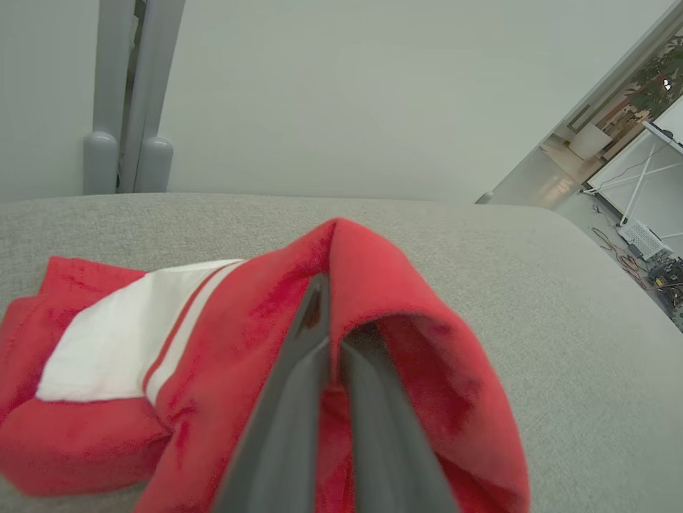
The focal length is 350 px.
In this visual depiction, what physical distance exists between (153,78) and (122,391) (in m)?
0.423

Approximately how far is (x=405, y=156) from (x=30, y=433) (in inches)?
29.74

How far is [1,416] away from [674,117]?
4019mm

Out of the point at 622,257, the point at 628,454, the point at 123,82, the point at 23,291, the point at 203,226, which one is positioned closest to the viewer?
the point at 23,291

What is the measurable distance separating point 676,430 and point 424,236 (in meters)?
0.337

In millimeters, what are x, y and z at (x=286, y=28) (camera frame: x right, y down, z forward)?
(-71, -294, 440)

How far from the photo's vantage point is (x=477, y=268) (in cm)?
38.5

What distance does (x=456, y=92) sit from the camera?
0.679 metres

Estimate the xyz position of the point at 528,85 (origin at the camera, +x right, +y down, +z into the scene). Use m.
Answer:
(0.402, -0.368, 0.762)

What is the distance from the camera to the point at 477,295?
348mm

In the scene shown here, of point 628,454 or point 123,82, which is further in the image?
point 123,82

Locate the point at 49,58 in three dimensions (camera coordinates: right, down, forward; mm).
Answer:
(-311, -212, 341)

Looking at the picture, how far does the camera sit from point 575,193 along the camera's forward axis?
10.947 feet

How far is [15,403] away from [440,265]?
12.77 inches

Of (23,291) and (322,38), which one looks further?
(322,38)

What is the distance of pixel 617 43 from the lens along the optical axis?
78.5cm

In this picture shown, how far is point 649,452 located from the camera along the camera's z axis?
32.0 cm

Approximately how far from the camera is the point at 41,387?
4.45 inches

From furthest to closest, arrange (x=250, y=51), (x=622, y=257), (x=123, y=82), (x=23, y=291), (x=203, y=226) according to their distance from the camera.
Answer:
(x=622, y=257) → (x=250, y=51) → (x=123, y=82) → (x=203, y=226) → (x=23, y=291)

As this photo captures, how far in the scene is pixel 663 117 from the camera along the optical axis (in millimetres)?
2839

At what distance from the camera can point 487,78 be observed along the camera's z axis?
0.688m

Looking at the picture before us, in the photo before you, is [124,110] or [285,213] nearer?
[285,213]

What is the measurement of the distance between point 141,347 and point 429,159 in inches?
30.79
